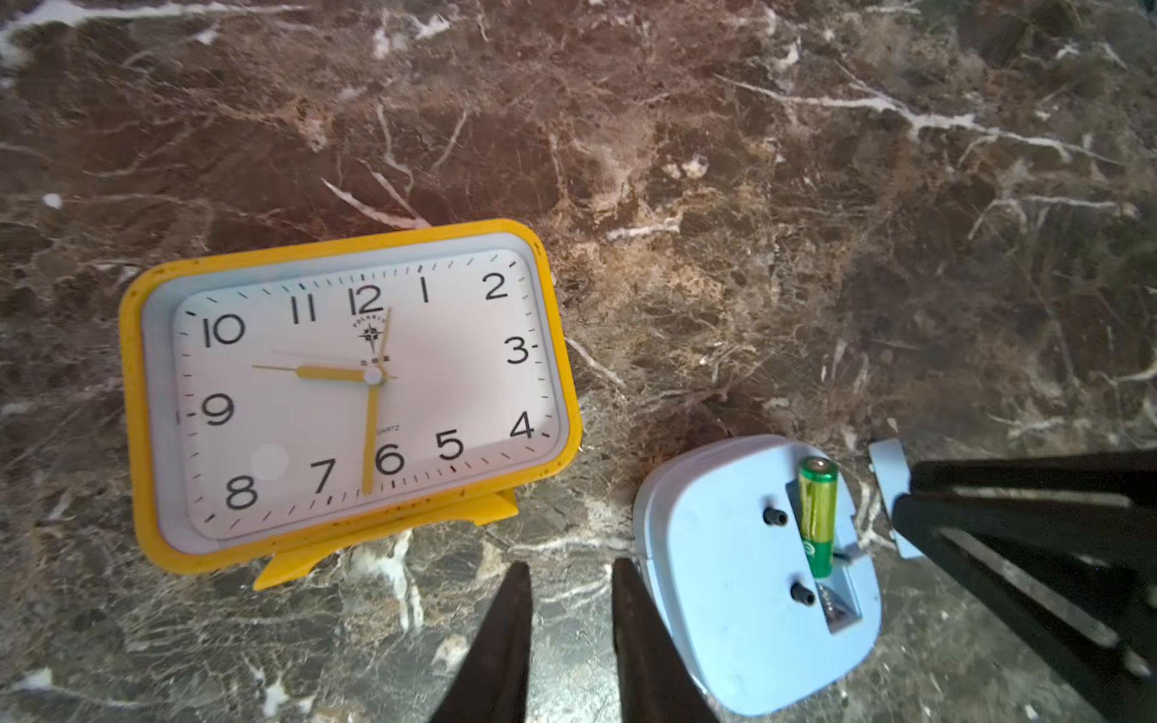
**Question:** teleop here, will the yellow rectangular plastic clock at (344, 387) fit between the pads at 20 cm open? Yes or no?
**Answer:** Yes.

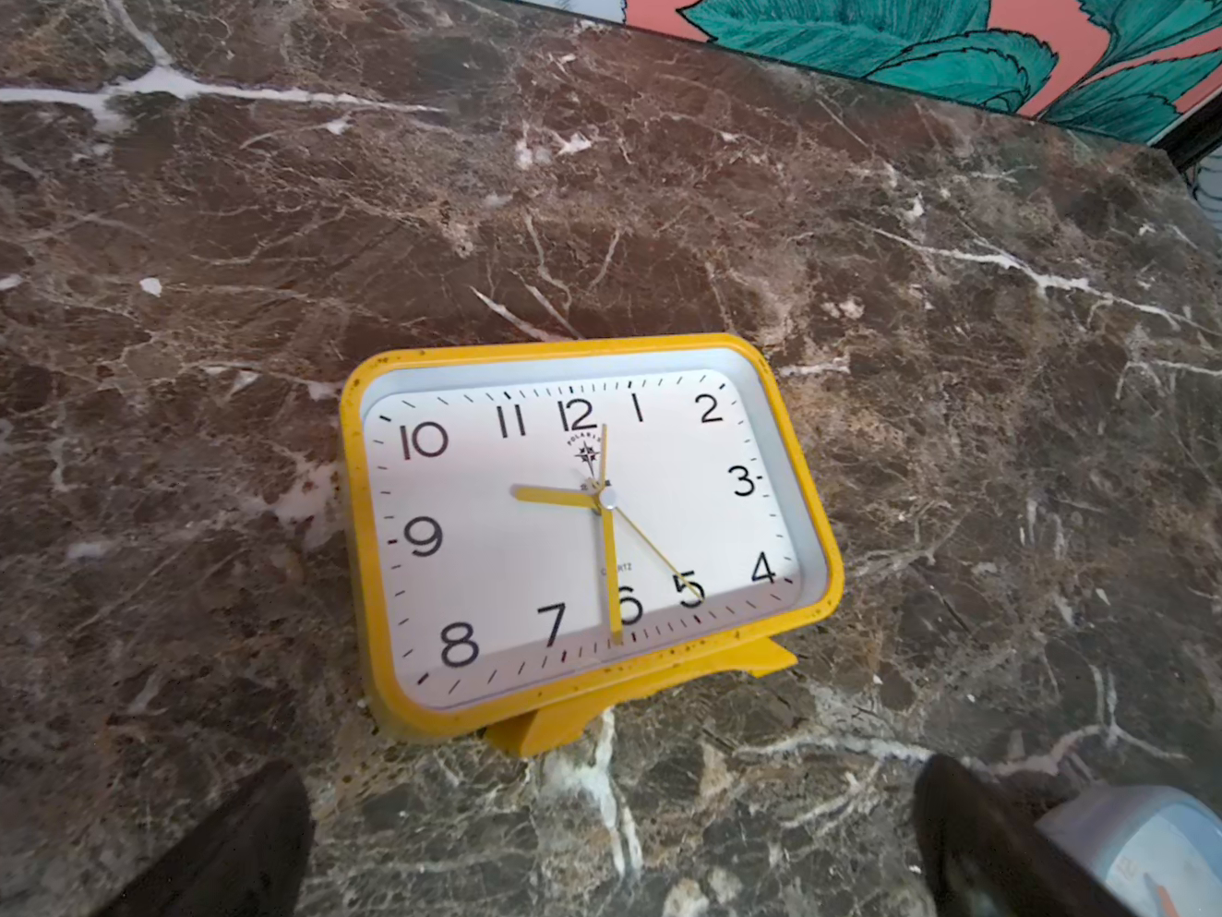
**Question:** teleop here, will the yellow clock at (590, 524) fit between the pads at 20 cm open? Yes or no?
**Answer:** Yes.

